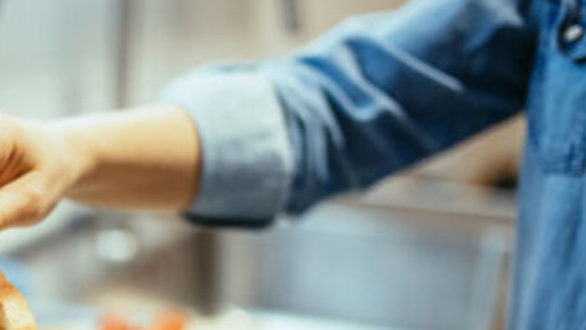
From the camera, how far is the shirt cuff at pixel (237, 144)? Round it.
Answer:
106 cm
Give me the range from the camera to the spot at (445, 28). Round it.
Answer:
105 cm
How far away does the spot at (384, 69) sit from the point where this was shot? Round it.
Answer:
107 cm
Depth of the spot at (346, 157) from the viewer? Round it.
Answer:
109 cm
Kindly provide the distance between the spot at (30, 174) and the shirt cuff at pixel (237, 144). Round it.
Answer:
17 cm
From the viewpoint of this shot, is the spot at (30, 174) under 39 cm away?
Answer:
Nope
